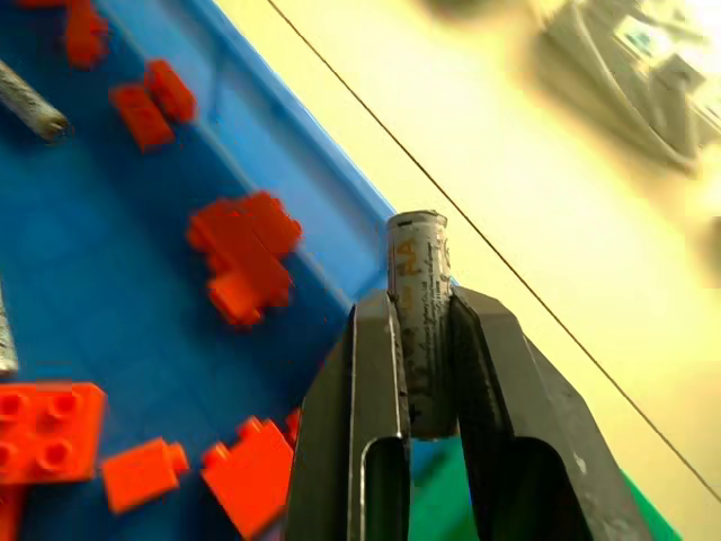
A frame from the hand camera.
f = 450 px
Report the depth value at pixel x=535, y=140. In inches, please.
12.6 in
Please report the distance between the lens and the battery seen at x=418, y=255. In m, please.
0.095 m
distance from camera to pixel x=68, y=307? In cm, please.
16.6 cm
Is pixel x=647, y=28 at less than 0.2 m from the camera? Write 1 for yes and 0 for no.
0
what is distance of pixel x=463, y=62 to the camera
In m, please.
0.327 m
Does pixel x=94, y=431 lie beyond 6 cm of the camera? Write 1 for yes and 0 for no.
1
